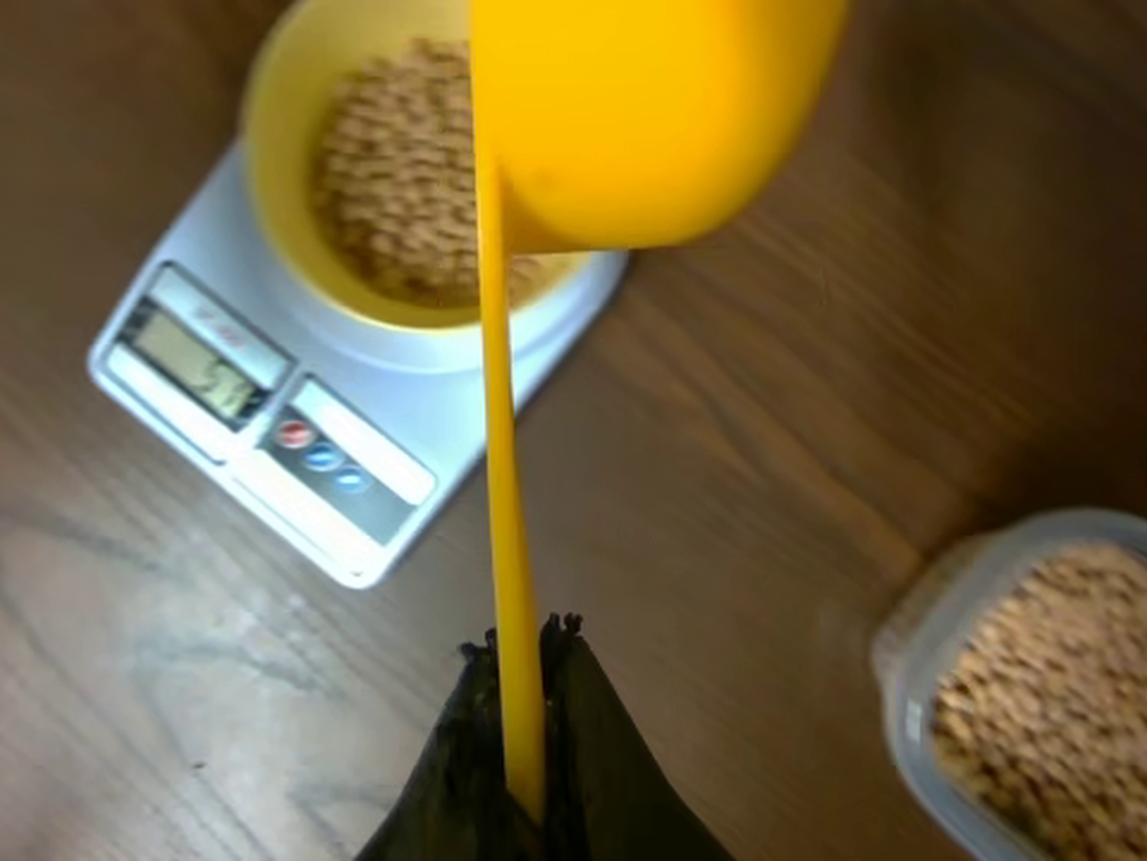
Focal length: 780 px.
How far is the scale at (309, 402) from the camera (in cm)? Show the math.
True span: about 15.3 cm
Opposite edges: (148, 258), (453, 490)
Span in the image = sqrt((453 - 148)^2 + (490 - 258)^2) = 383 px
Depth = focal length * true span / span in the image = 780 * 15.3 / 383 = 31.2 cm
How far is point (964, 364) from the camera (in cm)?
31.2
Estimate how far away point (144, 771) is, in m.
0.34
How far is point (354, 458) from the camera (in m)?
0.31
